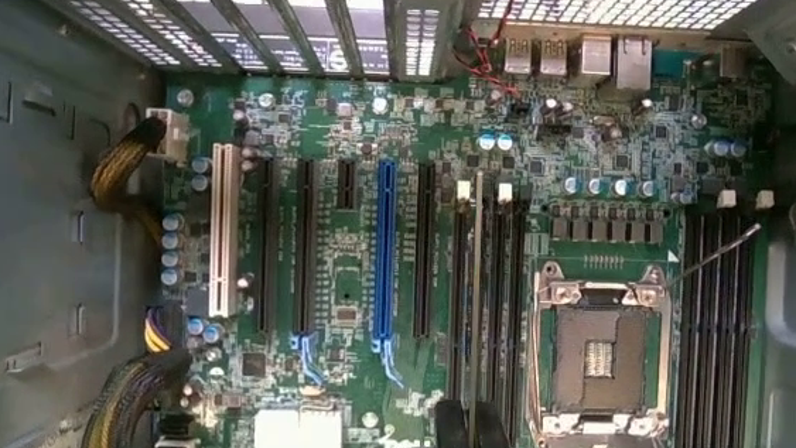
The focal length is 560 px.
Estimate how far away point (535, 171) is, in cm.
29.3
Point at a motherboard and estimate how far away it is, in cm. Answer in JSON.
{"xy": [342, 325], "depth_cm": 29.2}
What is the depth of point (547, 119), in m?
0.292
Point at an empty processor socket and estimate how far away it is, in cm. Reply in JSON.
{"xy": [598, 355], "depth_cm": 29.6}
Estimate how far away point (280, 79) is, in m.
0.288
